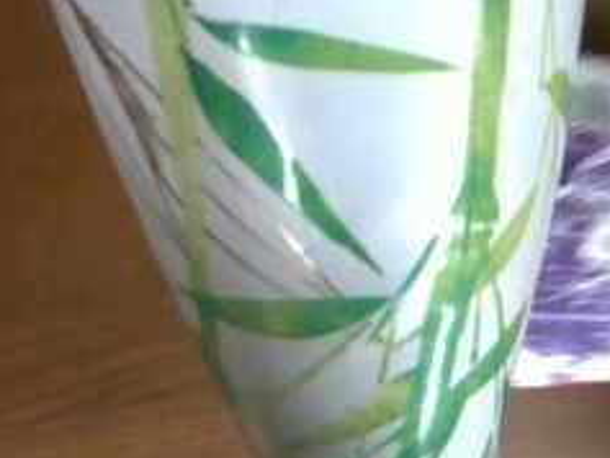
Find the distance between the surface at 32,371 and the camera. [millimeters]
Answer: 314
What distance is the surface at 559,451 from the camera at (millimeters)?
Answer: 359
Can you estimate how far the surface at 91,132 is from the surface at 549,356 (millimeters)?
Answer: 186
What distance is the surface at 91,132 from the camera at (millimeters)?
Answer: 318
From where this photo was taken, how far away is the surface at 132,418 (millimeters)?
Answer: 321
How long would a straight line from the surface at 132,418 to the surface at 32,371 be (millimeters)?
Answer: 39
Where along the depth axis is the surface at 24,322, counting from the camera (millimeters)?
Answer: 313
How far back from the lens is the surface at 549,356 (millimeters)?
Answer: 294
